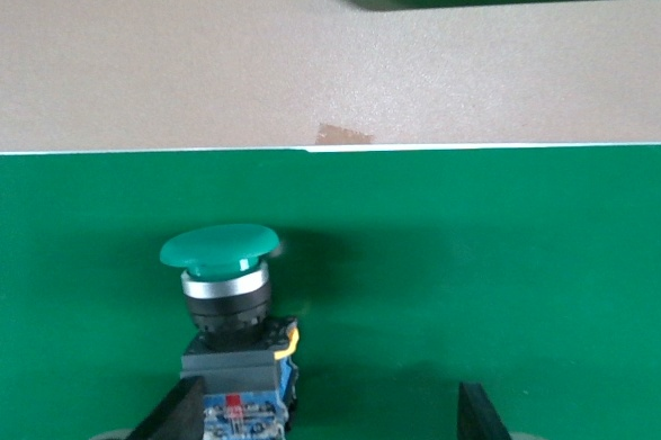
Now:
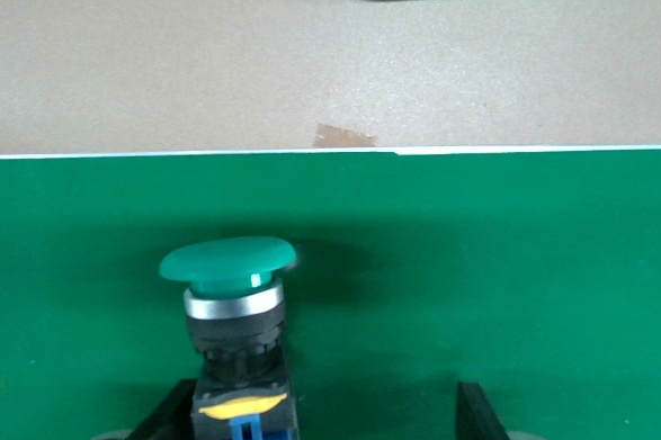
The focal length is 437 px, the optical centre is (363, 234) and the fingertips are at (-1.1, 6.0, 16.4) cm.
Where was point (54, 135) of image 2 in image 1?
[76, 134]
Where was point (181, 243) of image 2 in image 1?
[180, 232]
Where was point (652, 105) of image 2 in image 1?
[627, 106]
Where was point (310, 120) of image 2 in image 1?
[312, 120]
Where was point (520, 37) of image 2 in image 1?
[506, 44]
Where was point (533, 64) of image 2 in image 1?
[517, 69]
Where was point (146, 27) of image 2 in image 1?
[162, 34]
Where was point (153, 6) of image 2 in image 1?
[168, 14]
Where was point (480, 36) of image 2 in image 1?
[468, 43]
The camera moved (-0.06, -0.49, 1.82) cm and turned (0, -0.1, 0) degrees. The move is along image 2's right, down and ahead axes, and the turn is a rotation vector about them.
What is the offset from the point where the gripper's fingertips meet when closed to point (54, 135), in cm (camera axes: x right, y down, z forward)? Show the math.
In image 1: (76, 134)
Lens distortion: small
Corrected for the turn = (76, 134) rotated by (0, 0.1, 0) degrees = (77, 134)
Disparity in x = 77 - 54 = 23 px
Pixels from centre = 77 - 363 = -286 px
Depth = (focal length × move right - pixels from centre × move ahead) / disparity = (437 × (-0.06) - (-286) × 1.82) / 23 = (-26.22 - (-520.52)) / 23 = 494.3 / 23 = 21.5 cm
Right of the camera ≈ -15.4 cm
Down from the camera ≈ -4.9 cm
Offset = (right, down, depth) - fingertips = (-15.4, -4.9, 21.5) - (-1.1, 6.0, 16.4) = (-14.3, -10.9, 5.1) cm
Would the fingertips close on that exact spot? no
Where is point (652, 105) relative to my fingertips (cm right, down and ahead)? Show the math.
In image 1: (627, 106)
Lens distortion: small
Corrected for the turn = (627, 106) rotated by (0, 0.1, 0) degrees = (628, 106)
Disparity in x = 628 - 652 = -24 px
Pixels from centre = 628 - 363 = 265 px
Depth = (focal length × move right - pixels from centre × move ahead) / disparity = (437 × (-0.06) - 265 × 1.82) / (-24) = (-26.22 - 482.3) / (-24) = -508.52 / (-24) = 21.2 cm
Right of the camera ≈ 14.2 cm
Down from the camera ≈ -6.4 cm
Offset = (right, down, depth) - fingertips = (14.2, -6.4, 21.2) - (-1.1, 6.0, 16.4) = (15.3, -12.4, 4.8) cm
Would the fingertips close on that exact spot? no
